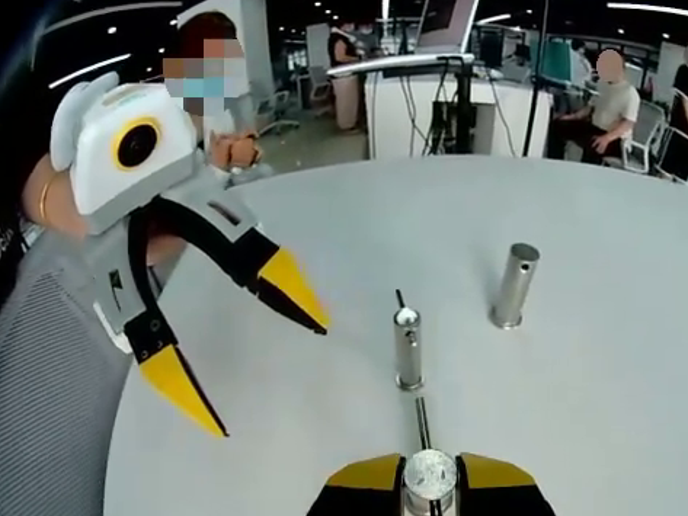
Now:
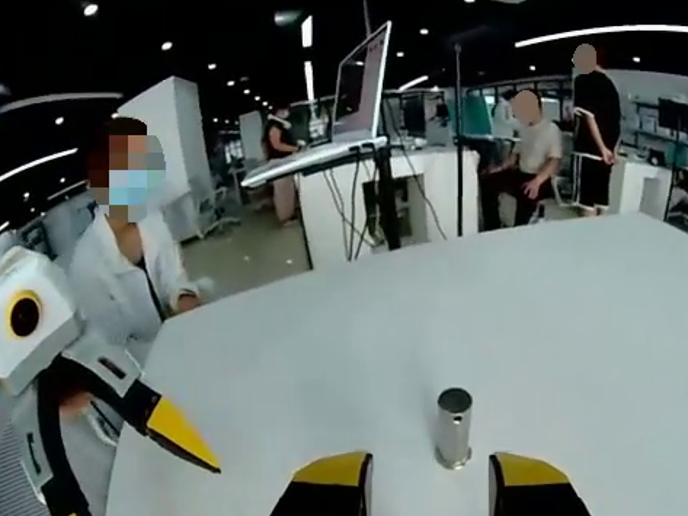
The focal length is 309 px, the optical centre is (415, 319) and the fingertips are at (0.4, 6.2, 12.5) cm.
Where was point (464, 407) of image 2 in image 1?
[532, 257]
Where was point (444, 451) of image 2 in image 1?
[499, 306]
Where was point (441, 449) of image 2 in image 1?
[496, 306]
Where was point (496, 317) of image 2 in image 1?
[558, 224]
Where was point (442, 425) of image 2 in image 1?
[507, 275]
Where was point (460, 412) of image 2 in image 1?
[528, 260]
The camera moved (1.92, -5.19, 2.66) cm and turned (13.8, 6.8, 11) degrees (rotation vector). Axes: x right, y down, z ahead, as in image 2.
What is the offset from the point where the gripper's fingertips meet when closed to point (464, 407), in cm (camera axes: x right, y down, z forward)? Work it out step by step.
In image 1: (532, 257)
Lens distortion: too large to triangulate
Depth ≈ 16.5 cm
Right of the camera ≈ 2.7 cm
Down from the camera ≈ 4.9 cm
Offset = (right, down, depth) − fingertips = (2.7, 4.9, 16.5) − (0.4, 6.2, 12.5) = (2.3, -1.3, 4.0) cm
Between the fingers? no
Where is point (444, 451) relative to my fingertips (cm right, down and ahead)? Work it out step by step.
In image 1: (499, 306)
Lens distortion: too large to triangulate
Depth ≈ 19.2 cm
Right of the camera ≈ 1.9 cm
Down from the camera ≈ 8.8 cm
Offset = (right, down, depth) − fingertips = (1.9, 8.8, 19.2) − (0.4, 6.2, 12.5) = (1.5, 2.6, 6.7) cm
Between the fingers? no
